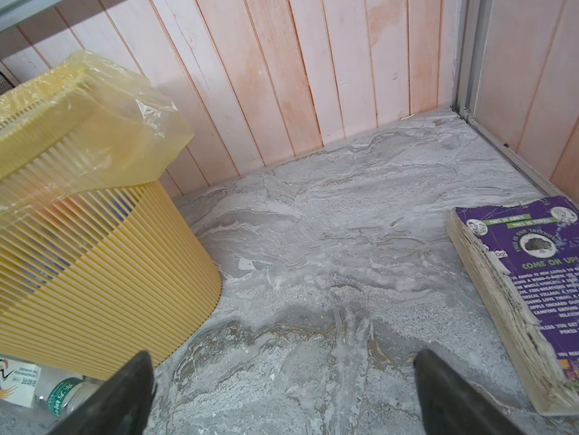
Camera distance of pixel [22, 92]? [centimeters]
Looks like 33.4 cm.
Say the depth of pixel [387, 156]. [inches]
Roughly 19.6 in from the viewpoint.
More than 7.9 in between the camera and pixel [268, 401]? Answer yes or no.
Yes
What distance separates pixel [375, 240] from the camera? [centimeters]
40.0 cm or so.
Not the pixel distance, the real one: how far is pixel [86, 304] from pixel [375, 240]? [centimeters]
34.9 cm or so.
